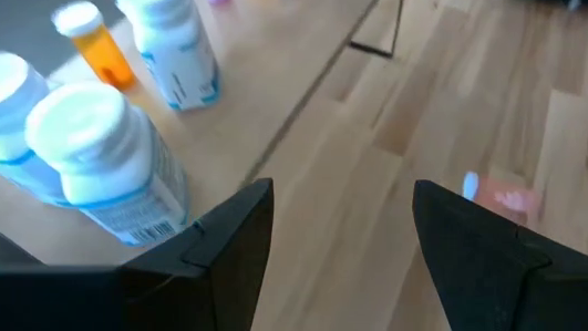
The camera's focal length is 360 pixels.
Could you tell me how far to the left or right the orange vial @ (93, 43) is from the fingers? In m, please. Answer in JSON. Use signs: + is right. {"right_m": -0.160}
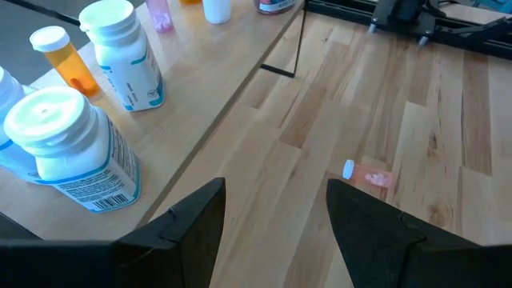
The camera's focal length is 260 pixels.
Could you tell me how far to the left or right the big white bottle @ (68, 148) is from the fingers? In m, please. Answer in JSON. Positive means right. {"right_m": -0.114}
